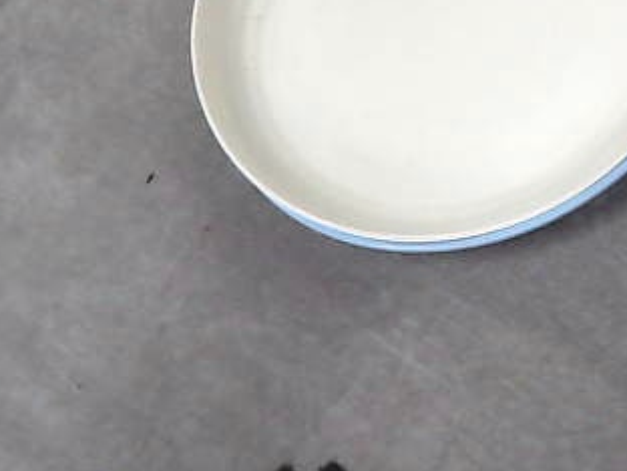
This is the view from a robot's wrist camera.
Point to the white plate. (457, 9)
